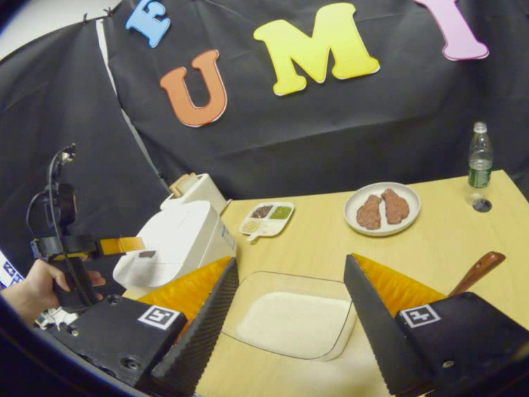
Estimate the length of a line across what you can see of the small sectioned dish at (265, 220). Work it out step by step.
Physical size ≈ 16.7 cm
Opposite edges: (240, 226), (293, 213)
Size in the image = √((293 - 240)² + (226 - 213)²) = 55 px
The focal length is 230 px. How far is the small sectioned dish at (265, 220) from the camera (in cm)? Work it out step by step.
Distance from the camera = focal length × physical size / size in the image = 230 × 16.7 / 55 = 69.8 cm
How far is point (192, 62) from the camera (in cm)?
70.3
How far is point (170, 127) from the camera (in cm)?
83.9
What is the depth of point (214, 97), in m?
0.756
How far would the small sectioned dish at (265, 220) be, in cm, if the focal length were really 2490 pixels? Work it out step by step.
Distance from the camera = focal length × physical size / size in the image = 2490 × 16.7 / 55 = 756.1 cm
